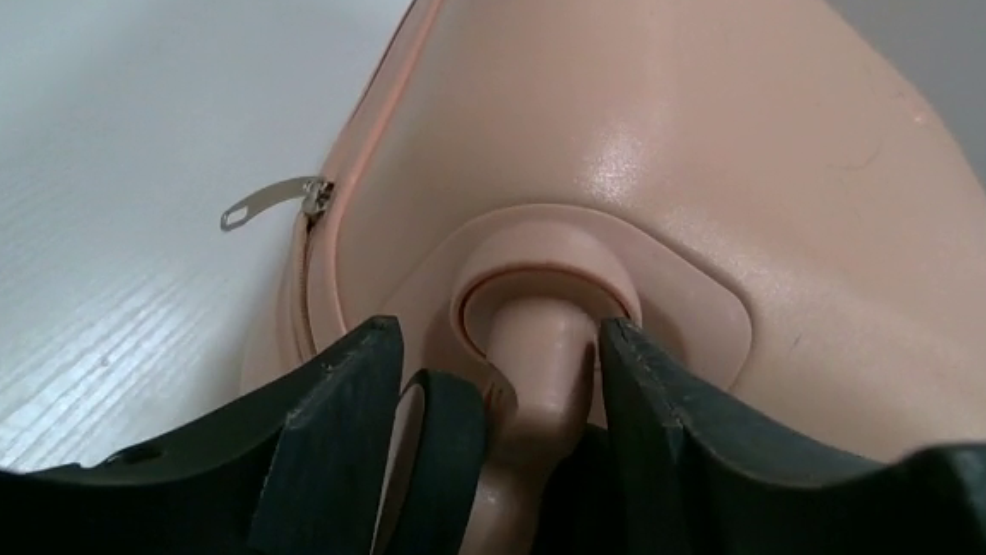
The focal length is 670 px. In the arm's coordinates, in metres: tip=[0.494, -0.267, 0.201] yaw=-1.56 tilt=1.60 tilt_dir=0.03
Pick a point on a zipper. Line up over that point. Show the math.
Zipper: pixel (273, 197)
Where the gripper would land: (497, 327)
Error right in the image ≈ -0.027 m
Error up in the image ≈ 0.182 m
Image right, in the arm's axes = (cos(yaw), sin(yaw)) = (cos(-1.56), sin(-1.56)) = (0.011, -1.000)
Image up, in the arm's axes = (-sin(yaw), cos(yaw)) = (1.000, 0.011)
Move = error right × image right + error up × image up = -0.027 × (0.011, -1.000) + 0.182 × (1.000, 0.011) = (0.182, 0.029) m
Target = tip + move = (0.494, -0.267) + (0.182, 0.029) = (0.676, -0.238) m
Distance to move = √(0.182² + 0.029²) = 0.184 m
Lined up before the move (within 0.02 m)? 0.184 ≥ 0.02, so no
